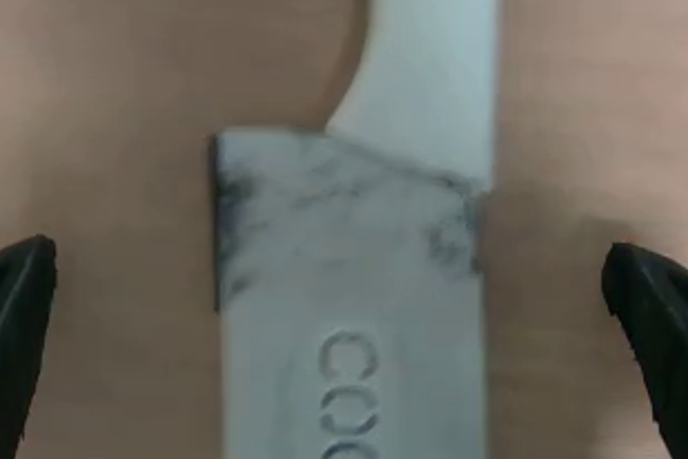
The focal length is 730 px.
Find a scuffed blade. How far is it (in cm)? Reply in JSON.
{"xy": [352, 284], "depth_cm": 12.1}
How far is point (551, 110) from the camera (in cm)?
13.7
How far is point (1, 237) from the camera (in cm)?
13.2
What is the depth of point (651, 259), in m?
0.114
